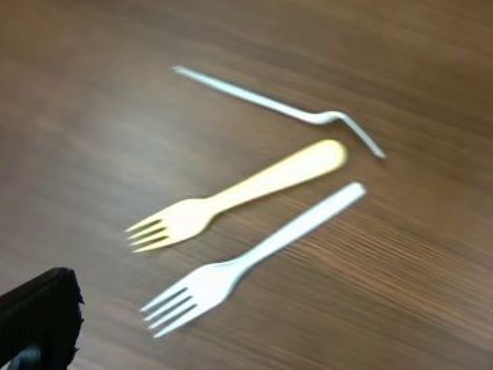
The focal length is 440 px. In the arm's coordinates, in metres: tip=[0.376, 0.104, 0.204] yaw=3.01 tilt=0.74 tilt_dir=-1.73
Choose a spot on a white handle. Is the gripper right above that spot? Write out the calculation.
White handle: at (335, 203)
Where the gripper would land: (282, 273)
Error right in the image ≈ 0.037 m
Error up in the image ≈ 0.048 m
Image right, in the arm's axes = (cos(yaw), sin(yaw)) = (cos(3.01), sin(3.01)) = (-0.991, 0.131)
Image up, in the arm's axes = (-sin(yaw), cos(yaw)) = (-0.131, -0.991)
Move = error right × image right + error up × image up = 0.037 × (-0.991, 0.131) + 0.048 × (-0.131, -0.991) = (-0.043, -0.043) m
Target = tip + move = (0.376, 0.104) + (-0.043, -0.043) = (0.333, 0.061) m
Distance to move = √((-0.043)² + (-0.043)²) = 0.061 m
Lined up (within 0.02 m)? 0.061 ≥ 0.02, so no
